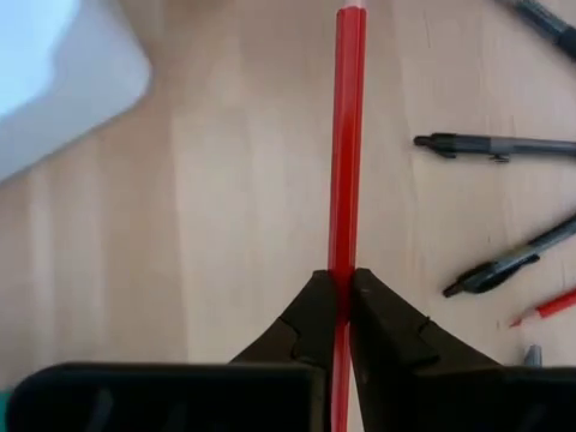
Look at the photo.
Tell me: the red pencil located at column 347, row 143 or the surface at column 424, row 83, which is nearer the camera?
red pencil located at column 347, row 143
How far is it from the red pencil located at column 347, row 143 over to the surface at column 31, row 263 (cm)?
23.2
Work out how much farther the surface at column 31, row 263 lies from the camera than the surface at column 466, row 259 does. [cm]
3.3
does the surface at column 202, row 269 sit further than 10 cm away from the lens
yes
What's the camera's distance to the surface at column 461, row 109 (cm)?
22.0
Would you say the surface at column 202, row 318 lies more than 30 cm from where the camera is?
no
